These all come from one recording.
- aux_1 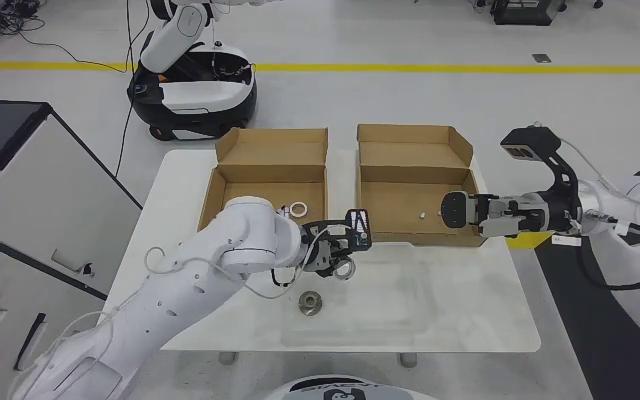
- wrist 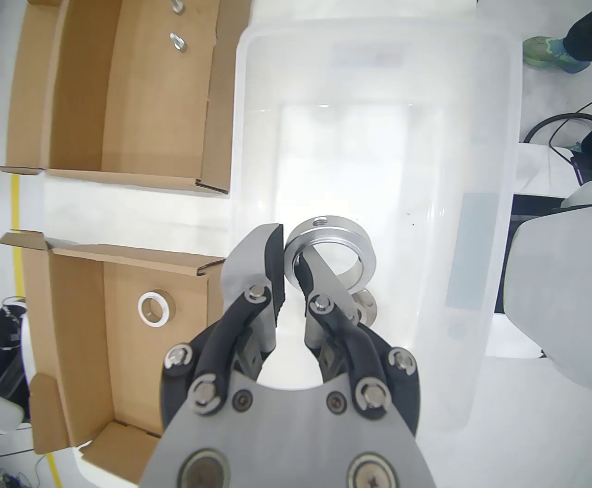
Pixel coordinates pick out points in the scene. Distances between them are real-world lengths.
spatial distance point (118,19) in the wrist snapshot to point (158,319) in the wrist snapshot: 42.7 centimeters
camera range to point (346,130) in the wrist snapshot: 24.0 centimeters
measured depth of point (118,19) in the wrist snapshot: 27.4 centimeters
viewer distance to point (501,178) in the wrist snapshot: 20.3 centimeters
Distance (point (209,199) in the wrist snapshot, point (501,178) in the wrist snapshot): 31.7 centimeters
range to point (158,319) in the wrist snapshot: 30.4 centimeters
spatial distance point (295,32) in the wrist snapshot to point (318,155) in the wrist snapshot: 11.9 centimeters
